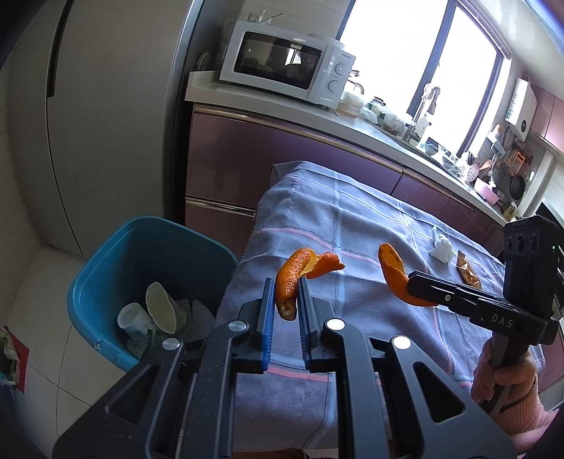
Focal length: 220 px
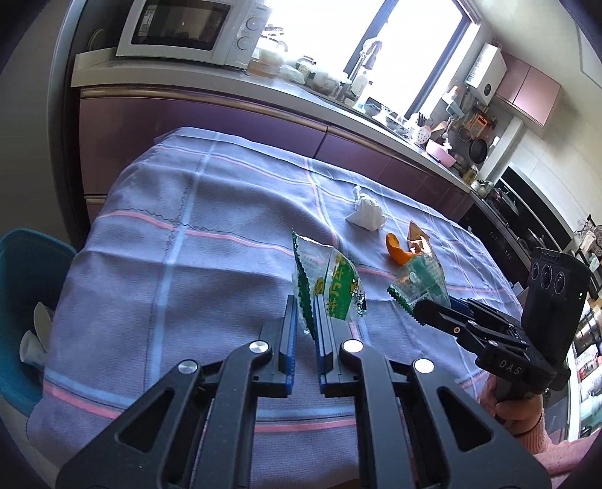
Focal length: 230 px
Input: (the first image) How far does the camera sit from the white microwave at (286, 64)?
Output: approximately 59.5 cm
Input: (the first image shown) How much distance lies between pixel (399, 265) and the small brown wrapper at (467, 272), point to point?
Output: approximately 31.5 cm
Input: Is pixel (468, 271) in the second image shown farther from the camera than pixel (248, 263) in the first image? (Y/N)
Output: Y
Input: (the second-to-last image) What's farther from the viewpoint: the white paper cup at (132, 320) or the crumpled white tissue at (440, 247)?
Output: the crumpled white tissue
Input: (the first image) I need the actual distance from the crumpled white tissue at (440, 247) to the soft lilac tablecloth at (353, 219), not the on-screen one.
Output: approximately 19.0 cm
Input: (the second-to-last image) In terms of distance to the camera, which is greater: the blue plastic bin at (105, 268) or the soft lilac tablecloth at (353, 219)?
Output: the soft lilac tablecloth
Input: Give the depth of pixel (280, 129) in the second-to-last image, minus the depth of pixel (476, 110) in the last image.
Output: -85.8 cm
